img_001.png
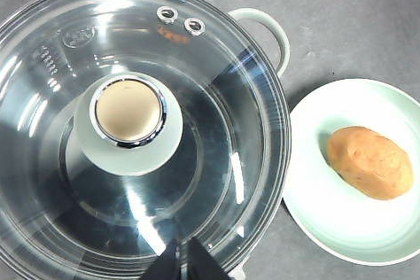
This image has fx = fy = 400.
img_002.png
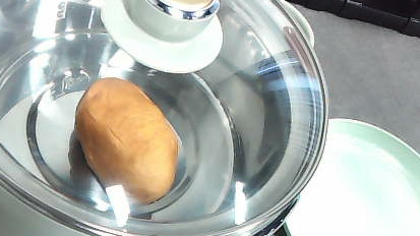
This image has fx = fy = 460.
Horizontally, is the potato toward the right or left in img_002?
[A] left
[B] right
A

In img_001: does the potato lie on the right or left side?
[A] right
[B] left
A

